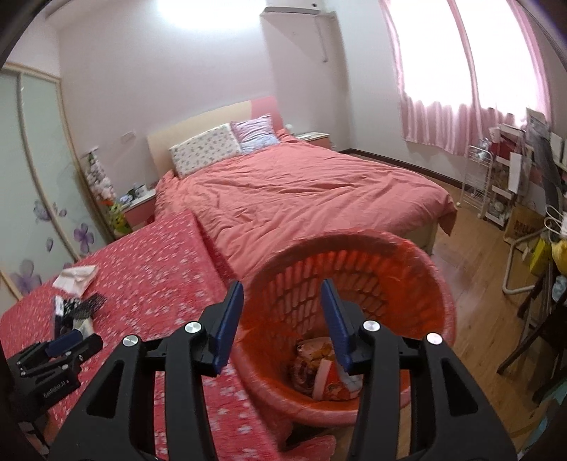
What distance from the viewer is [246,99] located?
1992mm

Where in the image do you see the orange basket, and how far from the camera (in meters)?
(422, 270), 0.231 meters

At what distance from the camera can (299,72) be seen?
81.82 inches

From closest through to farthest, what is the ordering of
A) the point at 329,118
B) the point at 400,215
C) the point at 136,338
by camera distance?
1. the point at 136,338
2. the point at 400,215
3. the point at 329,118

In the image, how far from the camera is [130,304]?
257mm

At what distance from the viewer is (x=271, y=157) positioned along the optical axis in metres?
1.686

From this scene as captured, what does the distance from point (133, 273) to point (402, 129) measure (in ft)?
8.188

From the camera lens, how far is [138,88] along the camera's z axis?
1.434 meters

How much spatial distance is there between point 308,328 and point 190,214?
1.181 feet

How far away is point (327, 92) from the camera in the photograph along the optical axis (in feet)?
7.655

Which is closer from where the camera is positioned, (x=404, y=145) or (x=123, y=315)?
(x=123, y=315)

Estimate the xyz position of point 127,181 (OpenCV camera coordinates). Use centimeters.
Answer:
(-159.7, -51.2, 176.8)

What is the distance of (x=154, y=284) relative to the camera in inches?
11.31

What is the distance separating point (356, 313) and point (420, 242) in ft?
3.568

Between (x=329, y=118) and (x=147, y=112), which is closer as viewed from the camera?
(x=147, y=112)

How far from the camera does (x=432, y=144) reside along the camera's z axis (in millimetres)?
1659

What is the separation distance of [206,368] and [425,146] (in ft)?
8.090

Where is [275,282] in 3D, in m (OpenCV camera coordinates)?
(-0.012, 0.074, 0.309)
